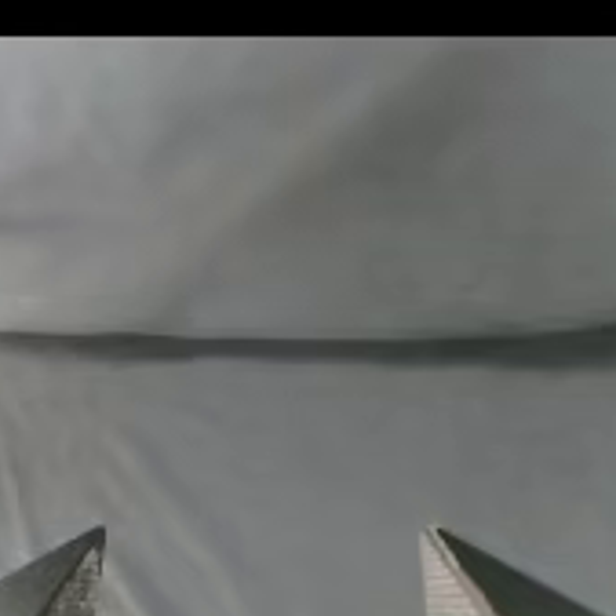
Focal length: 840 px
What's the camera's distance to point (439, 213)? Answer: 0.242 metres
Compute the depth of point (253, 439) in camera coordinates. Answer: 0.301 metres
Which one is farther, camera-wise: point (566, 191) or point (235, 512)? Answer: point (235, 512)
